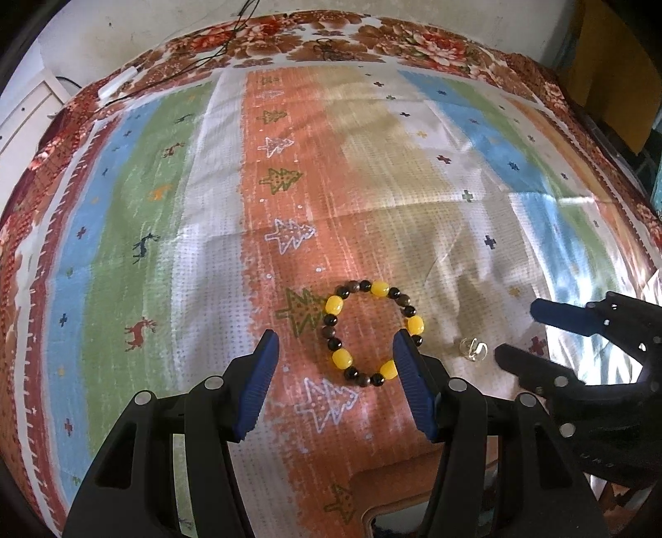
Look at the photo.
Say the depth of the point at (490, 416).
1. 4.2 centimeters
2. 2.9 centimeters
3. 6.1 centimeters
3.
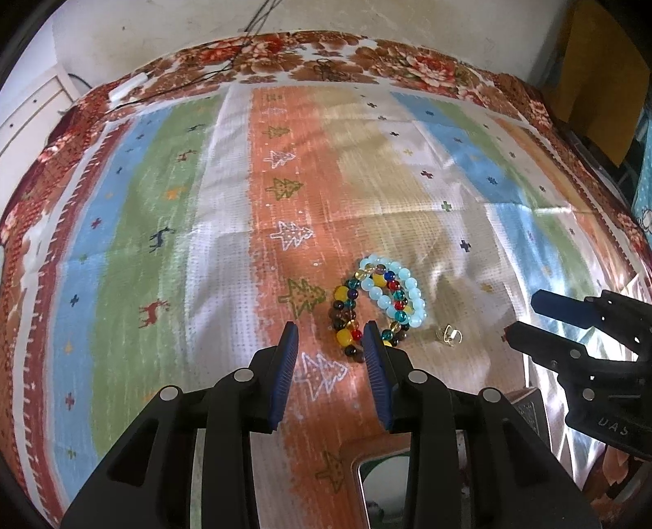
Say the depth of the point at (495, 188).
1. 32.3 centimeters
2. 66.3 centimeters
1.
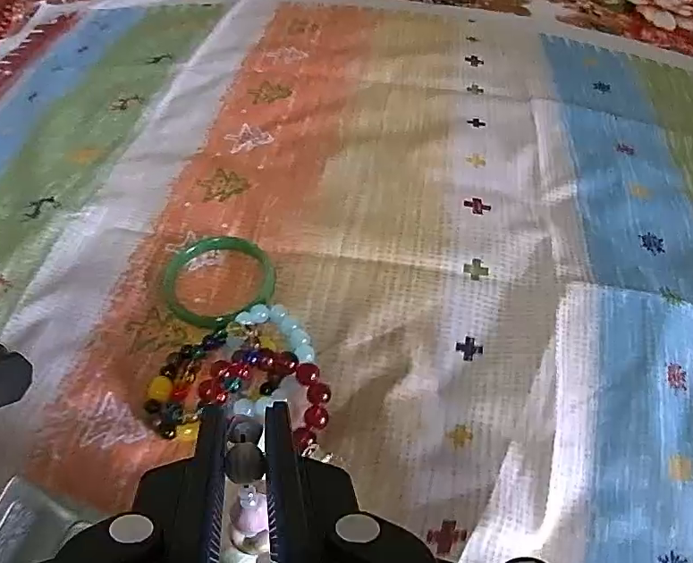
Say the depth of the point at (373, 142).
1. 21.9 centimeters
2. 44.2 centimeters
2.
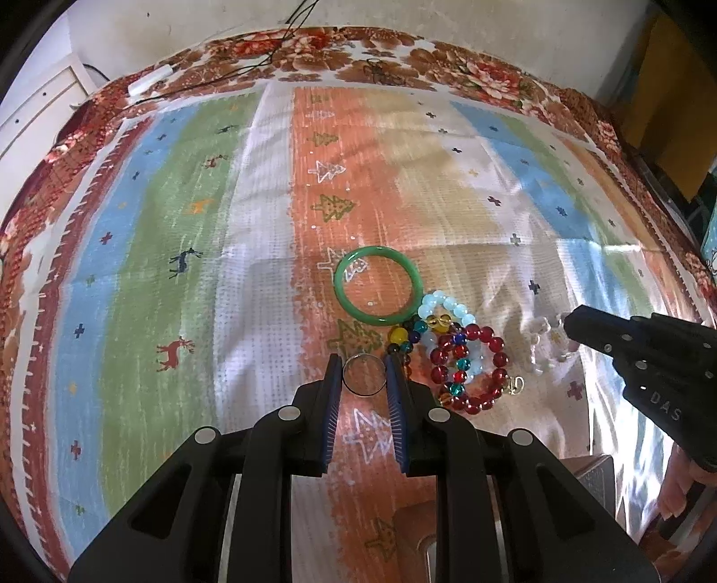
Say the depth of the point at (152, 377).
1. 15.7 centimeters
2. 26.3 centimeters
1.
